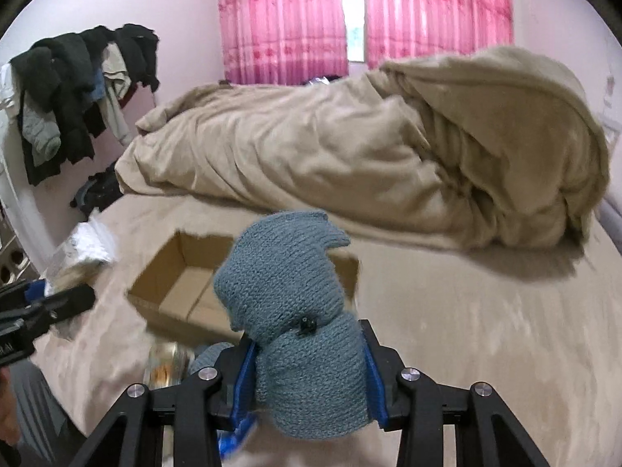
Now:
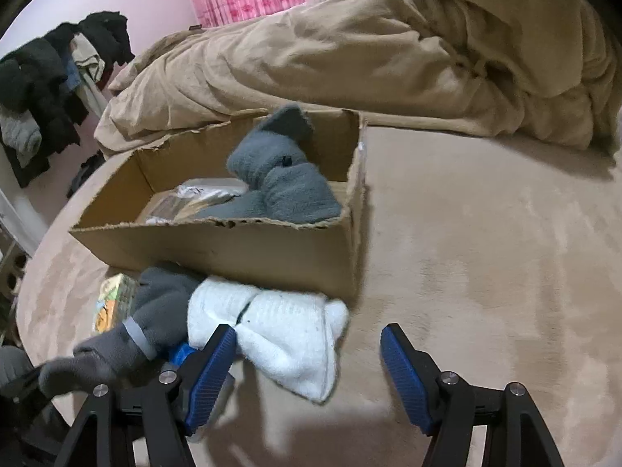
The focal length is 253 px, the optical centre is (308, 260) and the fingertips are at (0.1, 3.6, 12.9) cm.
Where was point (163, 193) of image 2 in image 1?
[196, 270]
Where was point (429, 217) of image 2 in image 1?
[395, 331]
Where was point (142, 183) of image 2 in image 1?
[178, 257]
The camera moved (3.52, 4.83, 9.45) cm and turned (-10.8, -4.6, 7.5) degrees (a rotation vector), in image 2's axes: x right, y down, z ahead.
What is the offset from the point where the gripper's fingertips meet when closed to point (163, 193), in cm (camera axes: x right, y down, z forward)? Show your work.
Same point in image 1: (196, 270)
Lens distortion: too large to triangulate
Estimated depth ≈ 25.7 cm
Right of the camera ≈ -17.2 cm
Down from the camera ≈ -7.9 cm
From the fingertips = (right, down, depth) − fingertips = (-17.2, -7.9, 25.7) − (0.1, 3.6, 12.9) = (-17.3, -11.5, 12.8) cm
Would the fingertips close on that exact spot? no
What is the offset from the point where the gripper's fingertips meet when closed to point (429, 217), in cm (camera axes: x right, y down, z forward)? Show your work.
Same point in image 1: (395, 331)
Lens distortion: too large to triangulate
Estimated depth ≈ 17.9 cm
Right of the camera ≈ 9.5 cm
Down from the camera ≈ -3.3 cm
From the fingertips = (right, down, depth) − fingertips = (9.5, -3.3, 17.9) − (0.1, 3.6, 12.9) = (9.4, -6.9, 5.0) cm
Would the fingertips close on that exact spot? no
